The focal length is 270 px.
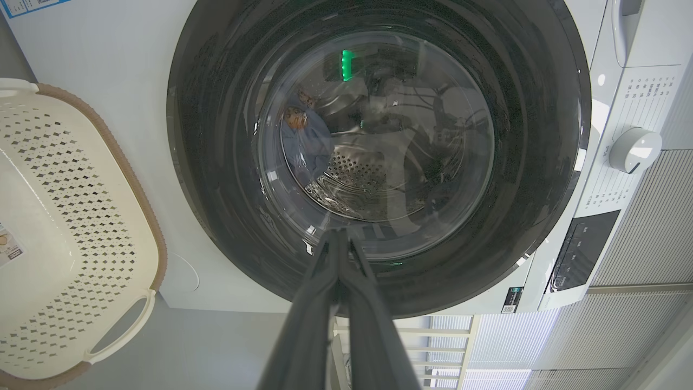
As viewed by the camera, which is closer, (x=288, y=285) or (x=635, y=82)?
(x=635, y=82)

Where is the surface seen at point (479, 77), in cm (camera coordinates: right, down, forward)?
(13.8, -11.4, 26.6)

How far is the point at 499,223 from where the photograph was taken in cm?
31.6

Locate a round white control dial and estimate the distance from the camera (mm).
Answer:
(635, 150), 265 mm

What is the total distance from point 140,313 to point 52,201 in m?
0.201

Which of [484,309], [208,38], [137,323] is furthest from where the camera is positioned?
[484,309]

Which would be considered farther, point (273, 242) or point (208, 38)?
point (273, 242)

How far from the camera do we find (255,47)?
0.253m

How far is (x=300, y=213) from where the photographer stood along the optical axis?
38.7 cm

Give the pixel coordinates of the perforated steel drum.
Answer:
(351, 170)

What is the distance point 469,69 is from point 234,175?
28.4 centimetres

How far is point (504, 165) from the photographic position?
0.969ft

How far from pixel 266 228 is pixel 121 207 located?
0.208 meters

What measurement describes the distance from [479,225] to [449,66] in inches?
7.56

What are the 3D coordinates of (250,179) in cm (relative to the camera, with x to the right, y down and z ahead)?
(-11.7, -1.1, 33.0)

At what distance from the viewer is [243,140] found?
30.4 cm

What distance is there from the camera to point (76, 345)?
285 millimetres

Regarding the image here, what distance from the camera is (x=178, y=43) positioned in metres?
0.253

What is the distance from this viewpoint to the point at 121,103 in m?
0.320
